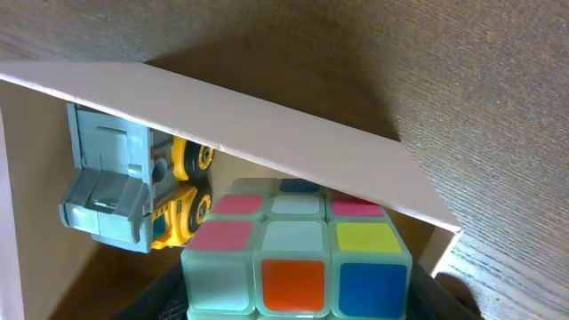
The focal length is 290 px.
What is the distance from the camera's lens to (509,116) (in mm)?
169

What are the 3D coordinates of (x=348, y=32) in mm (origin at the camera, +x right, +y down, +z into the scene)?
(39, -76, 171)

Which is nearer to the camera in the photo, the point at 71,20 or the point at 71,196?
the point at 71,196

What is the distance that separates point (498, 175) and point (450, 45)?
0.087 meters

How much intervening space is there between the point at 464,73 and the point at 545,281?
15.5cm

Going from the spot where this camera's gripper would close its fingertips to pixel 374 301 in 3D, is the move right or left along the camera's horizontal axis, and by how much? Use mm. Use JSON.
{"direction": "right", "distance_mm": 25}

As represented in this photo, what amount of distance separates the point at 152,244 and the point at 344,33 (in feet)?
0.555

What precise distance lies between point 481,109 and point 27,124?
0.241m

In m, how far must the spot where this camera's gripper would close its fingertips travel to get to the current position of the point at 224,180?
0.131

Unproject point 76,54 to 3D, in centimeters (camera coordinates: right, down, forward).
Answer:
(-15.1, -7.7, 21.0)

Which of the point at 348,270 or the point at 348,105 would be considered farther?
the point at 348,105

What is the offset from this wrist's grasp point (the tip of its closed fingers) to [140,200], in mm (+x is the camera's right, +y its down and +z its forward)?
(-73, -13, 54)

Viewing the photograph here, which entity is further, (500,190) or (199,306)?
(500,190)

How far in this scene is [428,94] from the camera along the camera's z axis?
0.570ft

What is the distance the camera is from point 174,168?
0.570ft

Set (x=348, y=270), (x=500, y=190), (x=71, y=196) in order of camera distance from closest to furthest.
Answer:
(x=348, y=270), (x=71, y=196), (x=500, y=190)

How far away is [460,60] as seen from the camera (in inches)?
6.50

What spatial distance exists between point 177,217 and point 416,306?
145 mm

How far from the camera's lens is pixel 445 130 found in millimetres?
178

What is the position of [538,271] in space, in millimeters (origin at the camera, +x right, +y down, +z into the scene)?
(174, 77, 194)

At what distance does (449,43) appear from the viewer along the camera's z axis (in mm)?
163

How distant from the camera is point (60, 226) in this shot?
0.573 feet

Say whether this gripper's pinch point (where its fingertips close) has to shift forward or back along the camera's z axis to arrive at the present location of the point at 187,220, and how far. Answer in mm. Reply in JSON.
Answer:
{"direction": "forward", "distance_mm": 94}

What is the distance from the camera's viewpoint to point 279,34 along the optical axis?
7.05 inches

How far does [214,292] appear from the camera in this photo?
0.077 meters

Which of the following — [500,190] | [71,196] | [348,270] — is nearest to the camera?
[348,270]

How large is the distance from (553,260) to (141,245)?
26.1 cm
